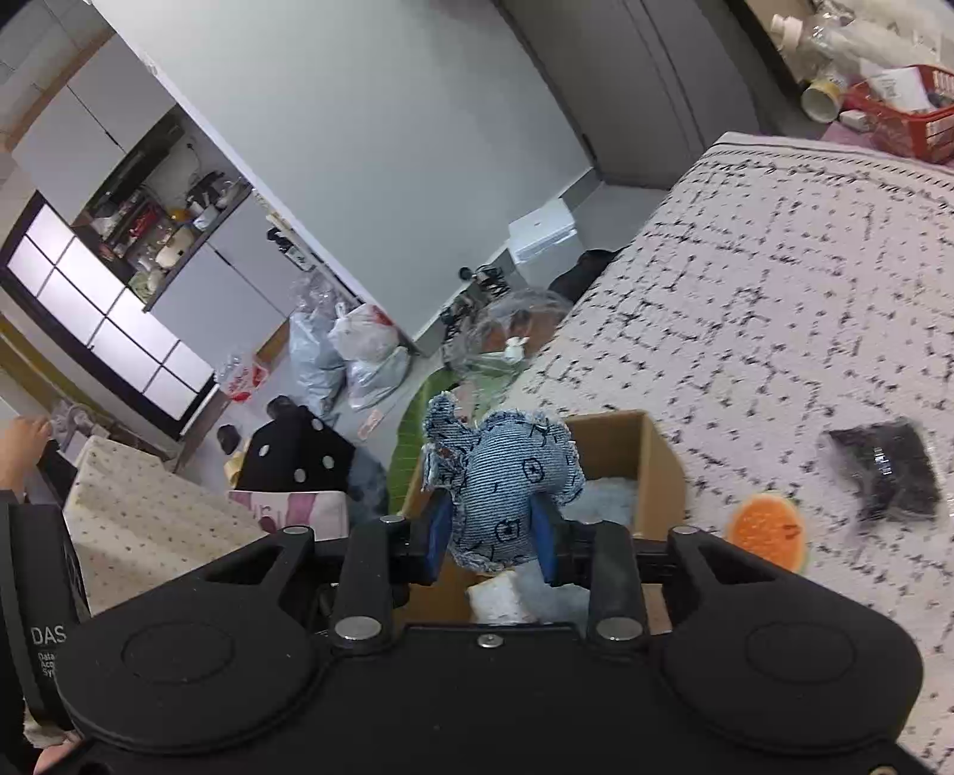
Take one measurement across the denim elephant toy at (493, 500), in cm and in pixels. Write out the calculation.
Actual size ≈ 5.5 cm
Endpoints: (479, 571), (512, 411)
Apparent size = √((512 − 479)² + (571 − 411)²) = 163 px
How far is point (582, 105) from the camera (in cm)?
122.8
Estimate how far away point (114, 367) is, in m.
2.103
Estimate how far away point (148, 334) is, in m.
2.179
